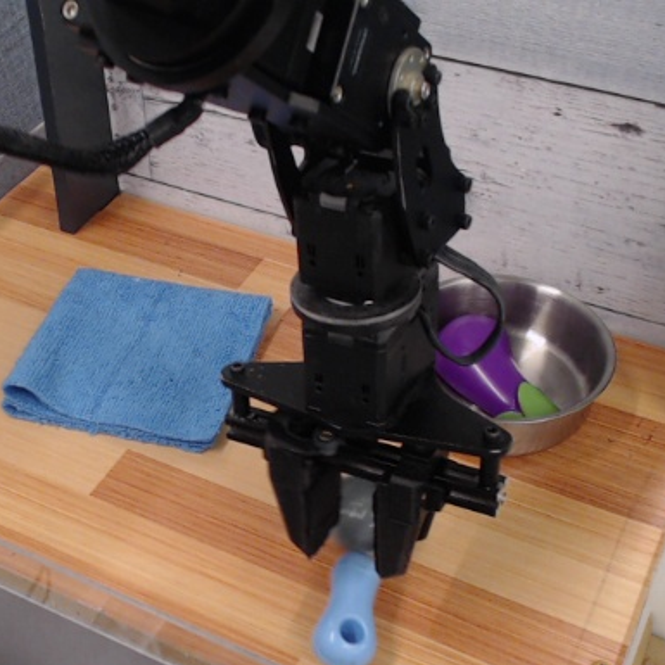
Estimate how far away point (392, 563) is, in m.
0.365
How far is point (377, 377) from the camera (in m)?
0.323
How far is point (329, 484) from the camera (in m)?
0.386
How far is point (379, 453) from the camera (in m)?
0.355
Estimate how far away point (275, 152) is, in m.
0.298
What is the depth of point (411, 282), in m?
0.320
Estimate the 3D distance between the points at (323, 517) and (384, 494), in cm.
4.9
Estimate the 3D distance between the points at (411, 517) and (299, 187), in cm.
11.5
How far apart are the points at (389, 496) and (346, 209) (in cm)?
10.0
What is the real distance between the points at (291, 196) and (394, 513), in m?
0.110
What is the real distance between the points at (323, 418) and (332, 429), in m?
0.004
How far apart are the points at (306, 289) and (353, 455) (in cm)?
6.6
